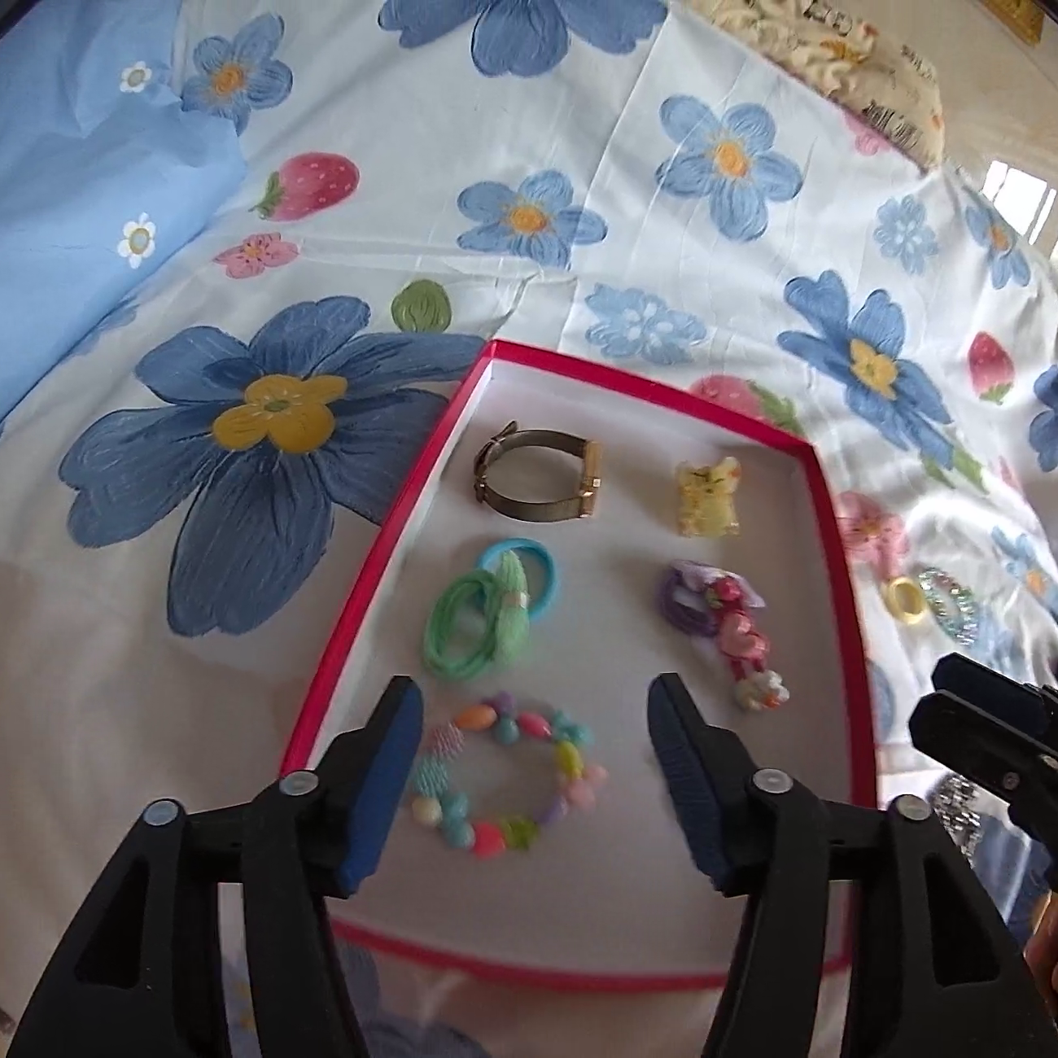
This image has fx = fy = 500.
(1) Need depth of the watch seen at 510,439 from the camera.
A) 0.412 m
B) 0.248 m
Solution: B) 0.248 m
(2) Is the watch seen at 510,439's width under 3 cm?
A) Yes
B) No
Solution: B) No
